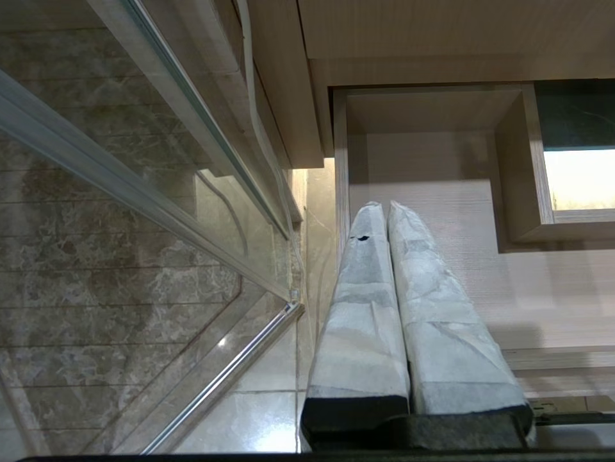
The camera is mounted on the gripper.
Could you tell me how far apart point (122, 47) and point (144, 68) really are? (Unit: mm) 27 mm.
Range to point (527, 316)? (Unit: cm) 60.0 cm.
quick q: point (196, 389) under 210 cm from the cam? Yes.
